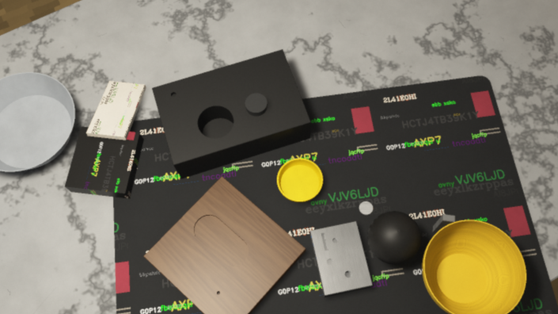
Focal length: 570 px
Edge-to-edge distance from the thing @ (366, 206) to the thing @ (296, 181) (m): 0.056
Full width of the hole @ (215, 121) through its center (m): 0.048
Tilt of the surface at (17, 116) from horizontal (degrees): 0
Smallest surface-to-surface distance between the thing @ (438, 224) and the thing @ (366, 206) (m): 0.082
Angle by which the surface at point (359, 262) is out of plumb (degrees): 90
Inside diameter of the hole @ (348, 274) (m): 0.009
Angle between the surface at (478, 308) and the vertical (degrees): 39
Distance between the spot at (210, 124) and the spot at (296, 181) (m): 0.146
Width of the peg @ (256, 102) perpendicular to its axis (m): 0.029
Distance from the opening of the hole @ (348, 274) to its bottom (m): 0.011
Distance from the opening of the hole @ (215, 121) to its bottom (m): 0.038
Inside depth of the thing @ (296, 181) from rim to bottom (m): 0.013
